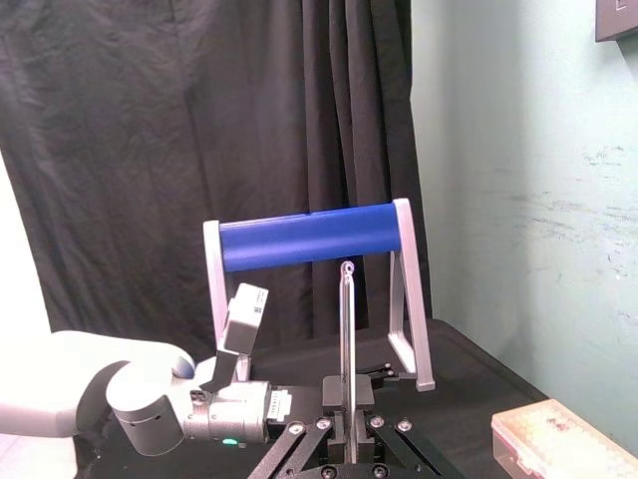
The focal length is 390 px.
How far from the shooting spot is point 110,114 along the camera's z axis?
122.1 cm

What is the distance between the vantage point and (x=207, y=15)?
112.3 cm

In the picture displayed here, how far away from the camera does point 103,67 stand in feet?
3.91

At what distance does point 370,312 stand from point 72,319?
1.10 meters

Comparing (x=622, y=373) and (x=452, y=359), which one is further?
(x=622, y=373)

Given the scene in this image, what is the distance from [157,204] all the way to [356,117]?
0.73m

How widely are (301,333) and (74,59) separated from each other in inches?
43.19

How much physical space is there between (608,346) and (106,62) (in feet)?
4.90

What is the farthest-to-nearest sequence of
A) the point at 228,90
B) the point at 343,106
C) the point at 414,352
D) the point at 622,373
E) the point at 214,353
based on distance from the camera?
the point at 214,353 > the point at 228,90 > the point at 343,106 > the point at 622,373 > the point at 414,352

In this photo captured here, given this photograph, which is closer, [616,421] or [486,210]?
[616,421]

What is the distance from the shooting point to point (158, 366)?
389mm

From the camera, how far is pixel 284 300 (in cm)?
119.3

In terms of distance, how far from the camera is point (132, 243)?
4.278ft

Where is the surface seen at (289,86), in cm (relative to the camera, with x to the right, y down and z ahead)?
(-9.3, -44.6, 109.5)

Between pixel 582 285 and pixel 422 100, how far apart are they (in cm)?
78.5

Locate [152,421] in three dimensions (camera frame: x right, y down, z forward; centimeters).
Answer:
(-15.4, 15.8, 35.0)

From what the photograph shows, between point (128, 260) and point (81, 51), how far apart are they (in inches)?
26.15

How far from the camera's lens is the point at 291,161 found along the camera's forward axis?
3.729 ft

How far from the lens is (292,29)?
105.8cm

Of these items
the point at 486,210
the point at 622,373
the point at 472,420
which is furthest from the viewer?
the point at 486,210

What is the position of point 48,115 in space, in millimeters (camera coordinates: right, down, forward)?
(-879, -418, 1245)

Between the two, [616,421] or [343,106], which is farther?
[343,106]

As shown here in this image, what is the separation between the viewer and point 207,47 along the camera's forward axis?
1143 mm
